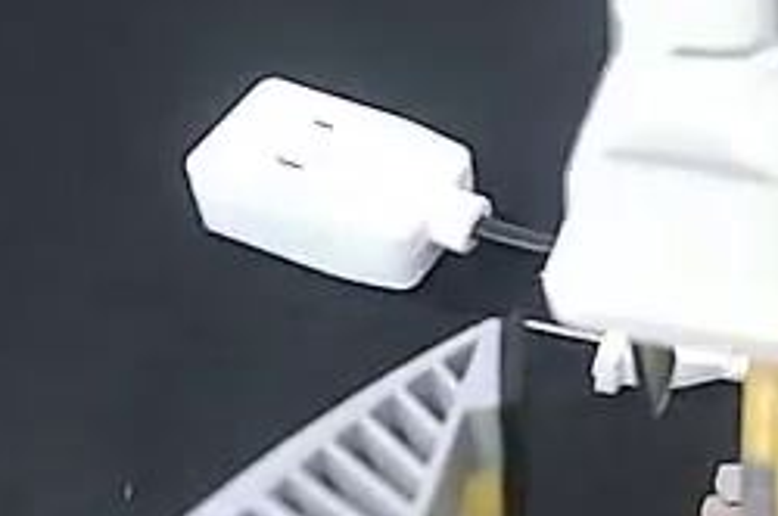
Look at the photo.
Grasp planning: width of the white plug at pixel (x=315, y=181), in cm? 3.3 centimetres.
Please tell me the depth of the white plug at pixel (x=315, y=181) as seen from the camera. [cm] 26.3 centimetres.
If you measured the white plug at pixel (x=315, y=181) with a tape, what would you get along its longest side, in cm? 5.6 centimetres.
